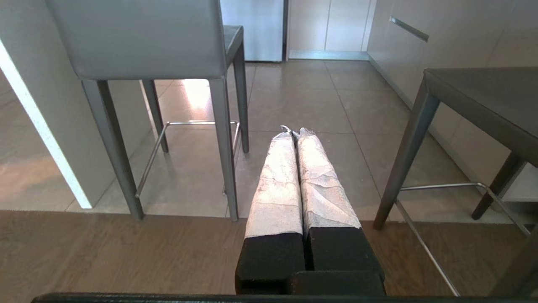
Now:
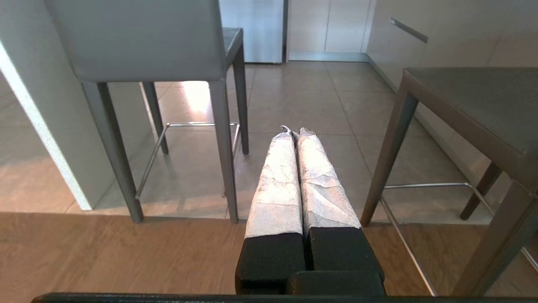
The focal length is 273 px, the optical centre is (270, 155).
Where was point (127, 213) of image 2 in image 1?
[127, 212]
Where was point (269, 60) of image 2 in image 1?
[269, 58]
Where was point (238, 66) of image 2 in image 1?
[239, 64]
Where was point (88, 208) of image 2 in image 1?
[88, 206]
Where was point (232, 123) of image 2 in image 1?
[232, 122]
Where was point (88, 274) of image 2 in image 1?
[88, 272]
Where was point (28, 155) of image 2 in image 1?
[28, 154]
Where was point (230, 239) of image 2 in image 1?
[230, 237]
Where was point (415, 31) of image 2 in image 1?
[415, 30]
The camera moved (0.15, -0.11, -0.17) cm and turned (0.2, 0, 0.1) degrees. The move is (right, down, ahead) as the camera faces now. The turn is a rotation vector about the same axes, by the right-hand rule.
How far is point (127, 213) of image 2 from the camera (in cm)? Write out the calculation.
Same point in image 1: (127, 212)
Lens distortion: small
With the camera's turn undone = (127, 212) rotated by (-0.2, 0, -0.1) degrees = (127, 213)
Shift in x = 127 - 127 = 0 px, too small to triangulate
Depth by eye ~ 101.5 cm
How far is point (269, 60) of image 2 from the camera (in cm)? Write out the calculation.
Same point in image 1: (269, 58)
Lens distortion: small
With the camera's turn undone = (269, 58) rotated by (-0.2, 0, -0.1) degrees = (269, 59)
Shift in y = 59 - 60 = -1 px, too small to triangulate
Depth by eye ~ 244.5 cm
